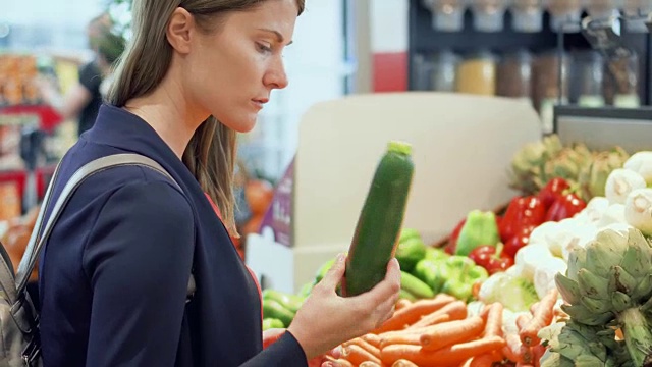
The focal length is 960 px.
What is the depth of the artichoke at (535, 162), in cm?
340.8
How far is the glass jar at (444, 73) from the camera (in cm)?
573.4
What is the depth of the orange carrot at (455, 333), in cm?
226.0
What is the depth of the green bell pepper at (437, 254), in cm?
305.1
